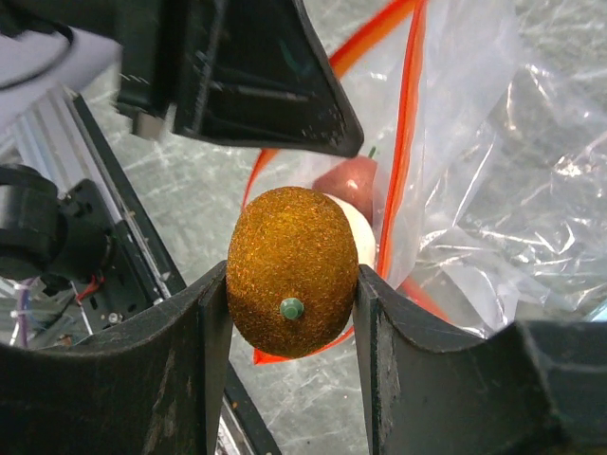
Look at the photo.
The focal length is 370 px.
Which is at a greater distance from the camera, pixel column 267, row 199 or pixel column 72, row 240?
pixel column 72, row 240

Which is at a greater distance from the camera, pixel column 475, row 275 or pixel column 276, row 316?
pixel column 475, row 275

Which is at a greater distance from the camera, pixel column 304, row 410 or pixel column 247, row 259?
pixel column 304, row 410

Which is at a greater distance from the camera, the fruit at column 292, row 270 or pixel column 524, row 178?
pixel column 524, row 178

